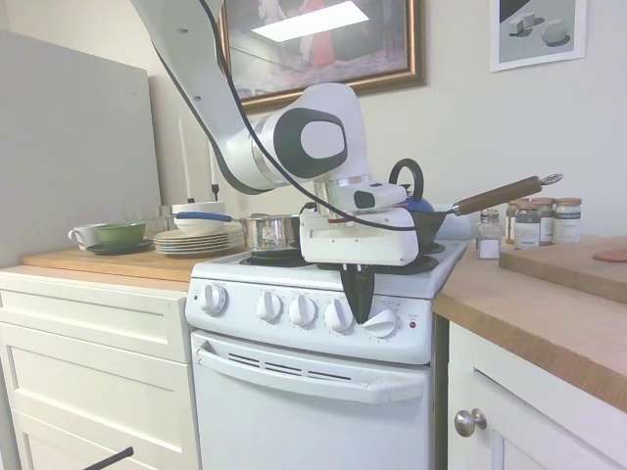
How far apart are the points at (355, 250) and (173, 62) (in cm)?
33.3
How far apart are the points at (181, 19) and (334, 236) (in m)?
0.33
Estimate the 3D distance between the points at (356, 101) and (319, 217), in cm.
17.5
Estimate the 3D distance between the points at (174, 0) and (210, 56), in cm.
10.8
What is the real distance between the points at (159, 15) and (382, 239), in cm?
36.1
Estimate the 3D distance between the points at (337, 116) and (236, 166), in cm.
14.9
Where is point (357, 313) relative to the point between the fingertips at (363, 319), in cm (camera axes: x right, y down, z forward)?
-1.1, -1.1, -0.7
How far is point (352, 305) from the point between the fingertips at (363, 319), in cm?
2.9
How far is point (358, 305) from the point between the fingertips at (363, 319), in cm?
3.0
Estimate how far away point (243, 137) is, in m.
0.50
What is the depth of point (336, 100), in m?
0.51
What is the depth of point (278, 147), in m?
0.45
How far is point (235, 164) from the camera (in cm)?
51.8
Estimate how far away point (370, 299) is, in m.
0.58
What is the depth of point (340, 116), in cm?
51.0
